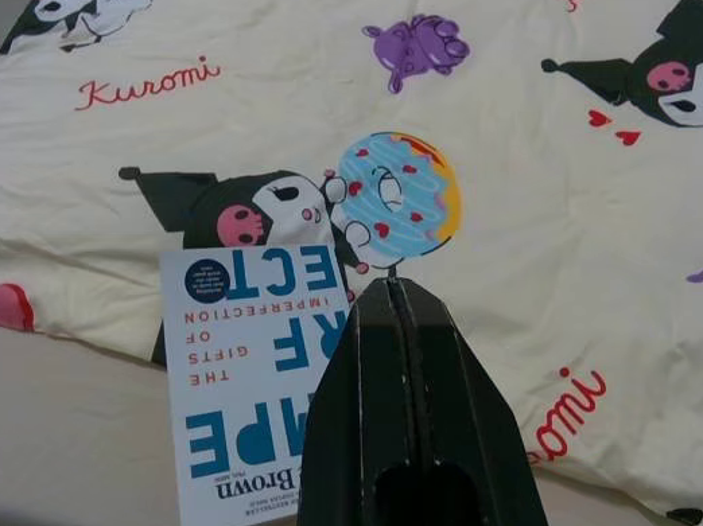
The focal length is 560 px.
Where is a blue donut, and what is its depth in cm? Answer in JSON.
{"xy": [395, 195], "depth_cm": 49.3}
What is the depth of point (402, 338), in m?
0.084
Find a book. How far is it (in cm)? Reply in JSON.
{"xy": [247, 378], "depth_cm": 39.7}
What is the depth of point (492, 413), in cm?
7.6
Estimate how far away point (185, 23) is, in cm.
60.9
